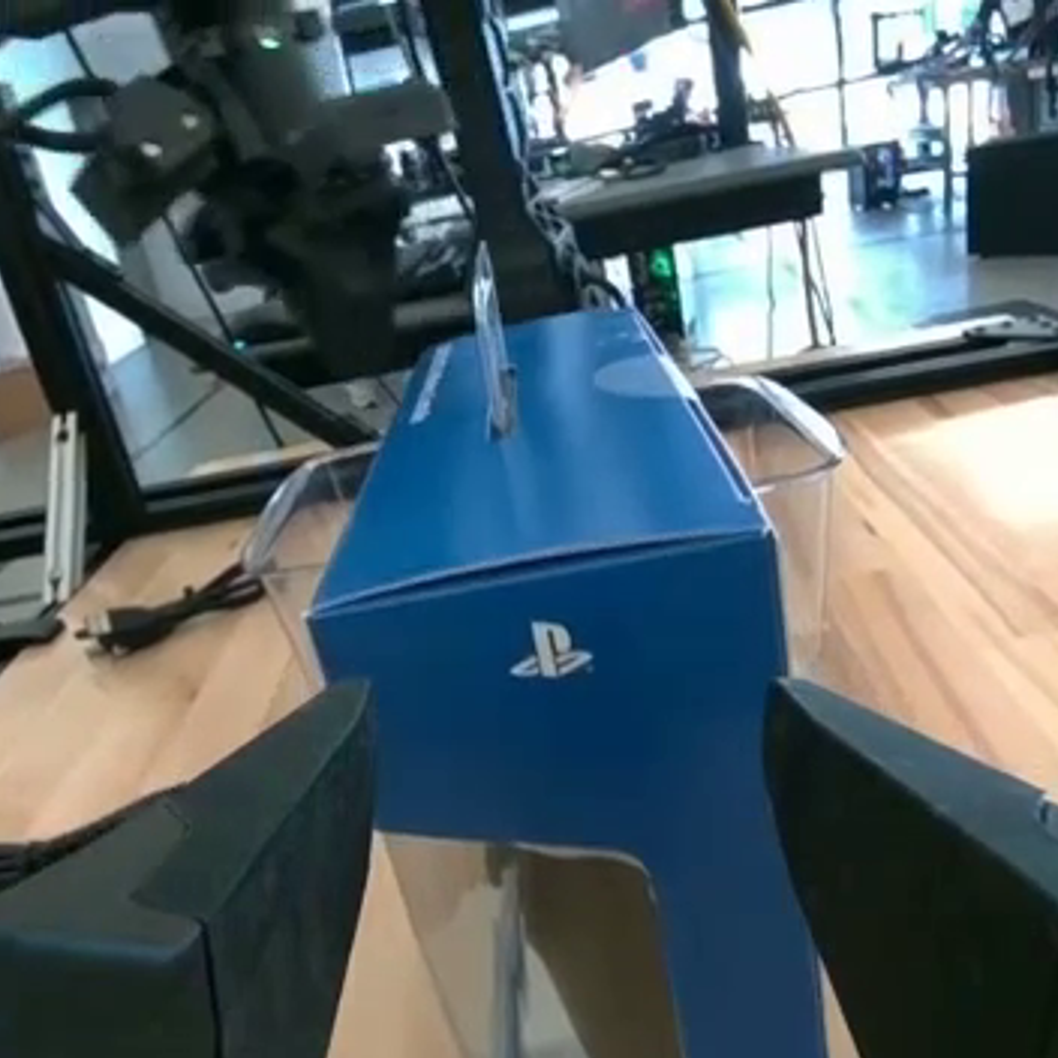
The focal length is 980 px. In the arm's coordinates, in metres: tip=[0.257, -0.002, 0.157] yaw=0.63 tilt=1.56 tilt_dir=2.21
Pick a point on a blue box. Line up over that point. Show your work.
Blue box: at (548, 587)
Going straight down, the gripper lands: below the image
Offset right in the image: about -0.003 m
Offset up in the image: about 0.023 m
Image right, in the arm's axes = (cos(yaw), sin(yaw)) = (cos(0.63), sin(0.63)) = (0.808, 0.589)
Image up, in the arm's axes = (-sin(yaw), cos(yaw)) = (-0.589, 0.808)
Move = offset right * image right + offset up * image up = -0.003 * (0.808, 0.589) + 0.023 * (-0.589, 0.808) = (-0.016, 0.017) m
Goal = tip + move = (0.257, -0.002) + (-0.016, 0.017) = (0.241, 0.015) m
Distance to move = sqrt((-0.016)^2 + 0.017^2) = 0.023 m
Lined up to begin with (within 0.02 m)? 0.023 >= 0.02, so no
